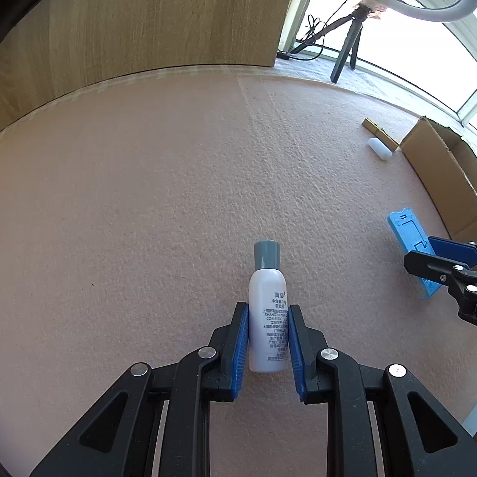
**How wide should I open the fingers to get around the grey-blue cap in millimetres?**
The grey-blue cap is roughly 14 mm across.

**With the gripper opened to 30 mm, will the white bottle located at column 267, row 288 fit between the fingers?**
yes

